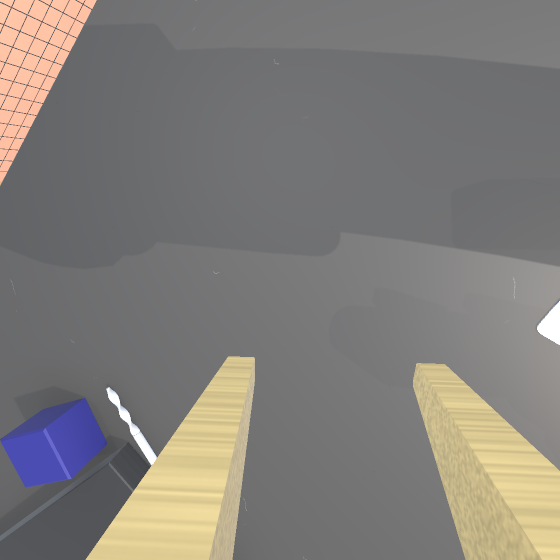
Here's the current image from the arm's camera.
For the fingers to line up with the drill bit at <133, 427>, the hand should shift 11 cm to the left.
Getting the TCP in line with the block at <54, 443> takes 14 cm to the left and 12 cm down.
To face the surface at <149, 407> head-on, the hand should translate 10 cm to the left and 12 cm down.
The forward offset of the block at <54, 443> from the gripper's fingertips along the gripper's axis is 8 cm.
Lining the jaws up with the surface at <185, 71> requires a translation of 6 cm to the left and 7 cm up.
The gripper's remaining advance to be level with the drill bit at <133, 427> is 10 cm.
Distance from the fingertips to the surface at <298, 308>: 11 cm.
